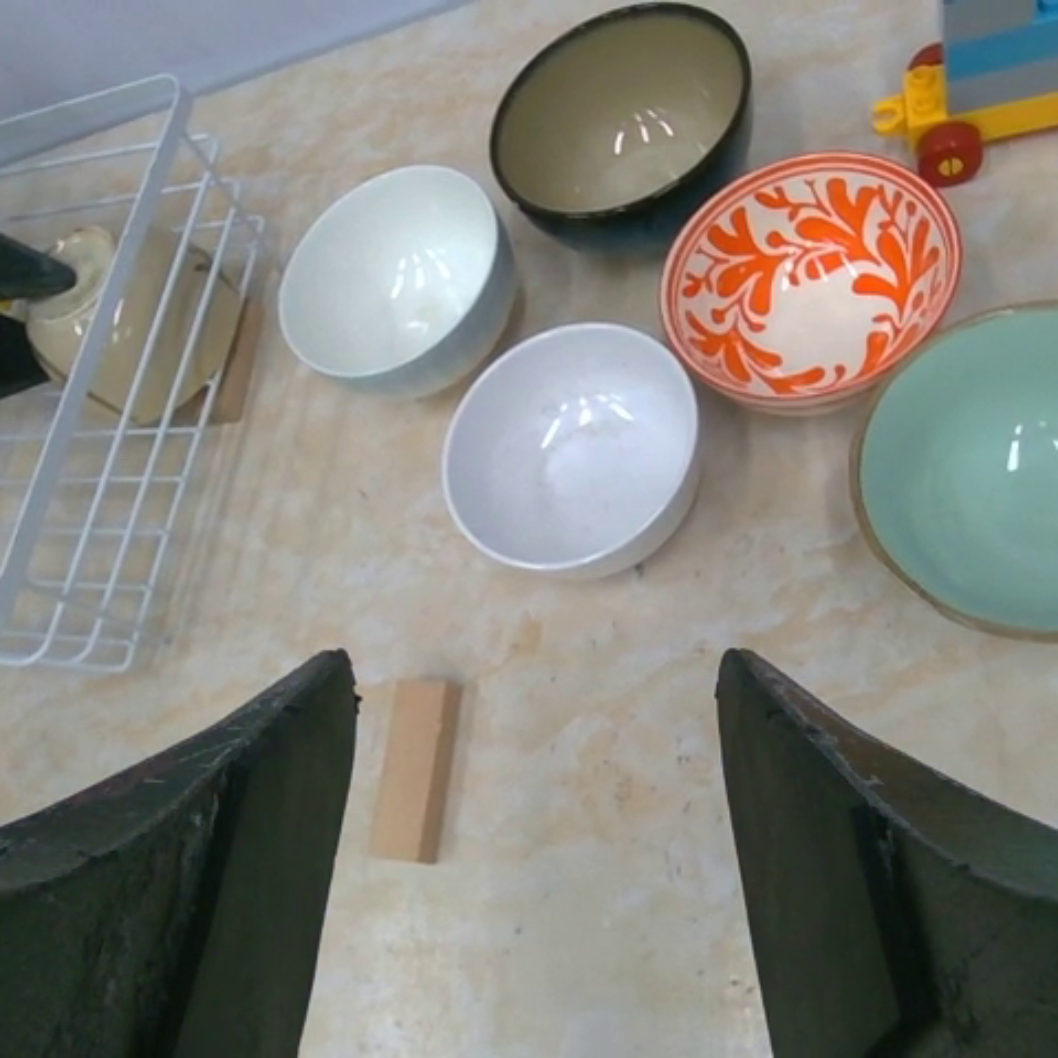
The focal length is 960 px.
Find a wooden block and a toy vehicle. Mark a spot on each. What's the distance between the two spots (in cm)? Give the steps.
Wooden block: pixel (419, 748), depth: about 40.1 cm
Toy vehicle: pixel (1050, 65), depth: about 38.0 cm
Gap in the image plane: about 37.9 cm
Depth gap = 40.1 - 38.0 = 2.1 cm
Distance = sqrt(gap in the image plane^2 + depth gap^2) = sqrt(37.9^2 + 2.1^2) = 38.0 cm
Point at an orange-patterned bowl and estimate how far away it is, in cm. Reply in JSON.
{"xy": [816, 258], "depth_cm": 41.0}
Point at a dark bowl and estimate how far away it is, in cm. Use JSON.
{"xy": [620, 131], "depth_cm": 46.9}
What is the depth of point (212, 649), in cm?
48.3
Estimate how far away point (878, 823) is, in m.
0.082
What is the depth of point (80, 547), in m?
0.503
